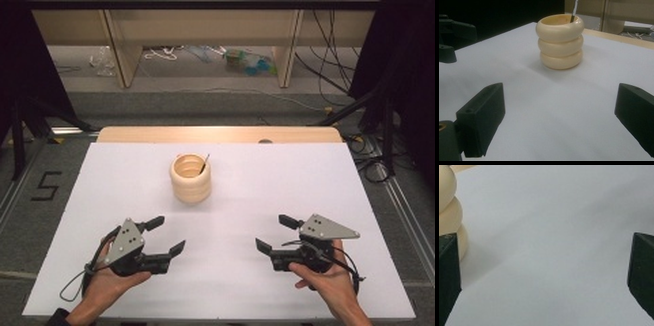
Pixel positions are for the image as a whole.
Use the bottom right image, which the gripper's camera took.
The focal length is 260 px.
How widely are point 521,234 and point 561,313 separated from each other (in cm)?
12.2

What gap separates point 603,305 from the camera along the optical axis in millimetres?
228

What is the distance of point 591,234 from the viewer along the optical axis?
311 millimetres

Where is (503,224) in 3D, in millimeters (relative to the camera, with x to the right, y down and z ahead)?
(-55, -27, 327)

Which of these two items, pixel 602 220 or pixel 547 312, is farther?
pixel 602 220

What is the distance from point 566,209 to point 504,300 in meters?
0.175

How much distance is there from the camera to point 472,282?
0.245 m

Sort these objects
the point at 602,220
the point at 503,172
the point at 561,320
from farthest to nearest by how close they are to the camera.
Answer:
1. the point at 503,172
2. the point at 602,220
3. the point at 561,320

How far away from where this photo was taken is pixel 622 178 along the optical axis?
0.442m

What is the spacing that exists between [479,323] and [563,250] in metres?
0.120

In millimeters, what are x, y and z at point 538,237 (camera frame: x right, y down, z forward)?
(-11, -9, 304)

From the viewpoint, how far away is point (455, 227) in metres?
0.237

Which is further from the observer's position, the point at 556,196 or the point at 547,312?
the point at 556,196

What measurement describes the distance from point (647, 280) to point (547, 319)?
0.134 m

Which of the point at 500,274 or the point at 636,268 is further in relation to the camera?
the point at 500,274

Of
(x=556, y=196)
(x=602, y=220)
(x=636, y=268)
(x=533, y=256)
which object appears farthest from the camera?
(x=556, y=196)

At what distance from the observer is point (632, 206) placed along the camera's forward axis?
1.199ft

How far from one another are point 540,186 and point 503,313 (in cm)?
25.3

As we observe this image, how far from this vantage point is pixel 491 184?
16.68 inches

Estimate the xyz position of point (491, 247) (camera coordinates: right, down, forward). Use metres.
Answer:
(-0.062, 0.002, 0.290)

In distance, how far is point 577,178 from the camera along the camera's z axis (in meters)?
0.443

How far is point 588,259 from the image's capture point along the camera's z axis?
0.906ft

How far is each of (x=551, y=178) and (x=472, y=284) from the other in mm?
264
